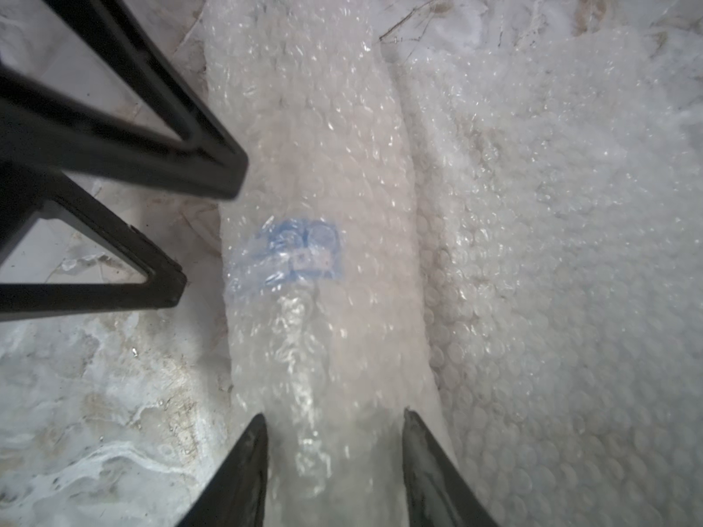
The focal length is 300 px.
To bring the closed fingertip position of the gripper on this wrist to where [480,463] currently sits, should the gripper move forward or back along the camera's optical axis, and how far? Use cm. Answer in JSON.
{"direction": "forward", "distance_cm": 4.9}

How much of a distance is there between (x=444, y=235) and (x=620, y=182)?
110 millimetres

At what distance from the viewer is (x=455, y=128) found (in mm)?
190

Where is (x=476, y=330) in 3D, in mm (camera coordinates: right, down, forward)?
(65, 33, 159)

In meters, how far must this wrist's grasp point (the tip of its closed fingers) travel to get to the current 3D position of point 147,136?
0.092

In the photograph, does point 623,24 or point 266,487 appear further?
point 623,24

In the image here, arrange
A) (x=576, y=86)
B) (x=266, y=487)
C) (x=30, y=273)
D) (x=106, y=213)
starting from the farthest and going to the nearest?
(x=576, y=86), (x=30, y=273), (x=106, y=213), (x=266, y=487)

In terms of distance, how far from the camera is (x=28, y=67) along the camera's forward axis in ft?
0.650

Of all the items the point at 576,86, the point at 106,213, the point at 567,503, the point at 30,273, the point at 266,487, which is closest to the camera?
the point at 266,487

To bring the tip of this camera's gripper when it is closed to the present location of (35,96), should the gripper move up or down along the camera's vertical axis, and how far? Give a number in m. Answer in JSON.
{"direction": "up", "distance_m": 0.076}

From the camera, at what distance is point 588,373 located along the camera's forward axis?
15.6 centimetres

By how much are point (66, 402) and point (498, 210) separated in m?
0.255

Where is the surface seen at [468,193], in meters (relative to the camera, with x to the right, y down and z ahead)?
(0.069, -0.039, 0.179)

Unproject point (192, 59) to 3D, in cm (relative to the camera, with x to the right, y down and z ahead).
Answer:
(-11.3, -13.4, 20.1)

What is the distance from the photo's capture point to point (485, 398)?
15.1 cm

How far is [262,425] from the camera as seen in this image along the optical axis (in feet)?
0.284

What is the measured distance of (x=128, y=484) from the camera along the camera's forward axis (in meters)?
0.138

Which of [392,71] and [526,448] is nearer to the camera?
[526,448]

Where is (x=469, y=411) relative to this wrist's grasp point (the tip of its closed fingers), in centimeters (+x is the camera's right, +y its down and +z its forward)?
(6.3, 1.8, 5.5)

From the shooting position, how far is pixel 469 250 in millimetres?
171

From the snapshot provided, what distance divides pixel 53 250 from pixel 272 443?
180mm

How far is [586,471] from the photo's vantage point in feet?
0.475

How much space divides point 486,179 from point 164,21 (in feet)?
0.825

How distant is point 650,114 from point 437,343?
7.65 inches

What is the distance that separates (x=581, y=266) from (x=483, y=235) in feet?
0.179

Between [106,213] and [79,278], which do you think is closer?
[106,213]

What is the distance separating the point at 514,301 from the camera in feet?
0.539
